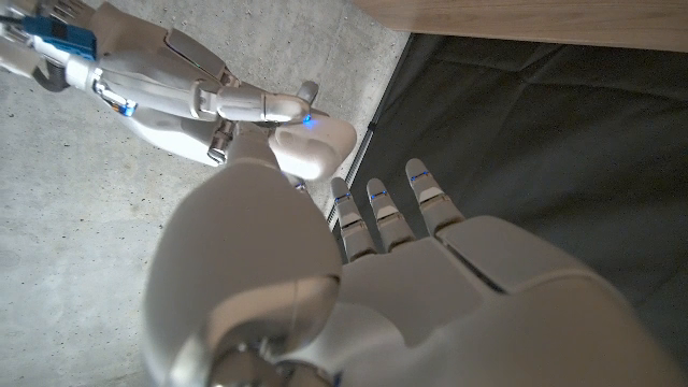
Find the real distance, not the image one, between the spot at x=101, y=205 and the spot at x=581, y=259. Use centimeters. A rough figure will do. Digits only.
103
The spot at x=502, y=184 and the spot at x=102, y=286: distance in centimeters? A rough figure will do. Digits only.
109
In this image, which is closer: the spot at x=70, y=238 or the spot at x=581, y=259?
spot at x=581, y=259
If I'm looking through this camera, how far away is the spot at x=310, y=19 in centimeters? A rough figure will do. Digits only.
64
